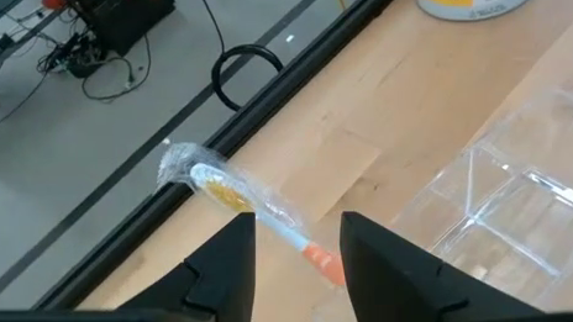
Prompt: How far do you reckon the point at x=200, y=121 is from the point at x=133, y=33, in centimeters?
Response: 89.8 centimeters

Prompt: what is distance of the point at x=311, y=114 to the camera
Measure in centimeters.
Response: 37.4 centimeters

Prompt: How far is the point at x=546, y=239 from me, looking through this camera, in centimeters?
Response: 25.7 centimeters

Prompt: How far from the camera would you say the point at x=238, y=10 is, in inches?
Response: 81.8 inches

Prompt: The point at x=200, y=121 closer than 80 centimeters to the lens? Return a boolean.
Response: false

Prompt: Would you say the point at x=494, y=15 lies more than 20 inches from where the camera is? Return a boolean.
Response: false

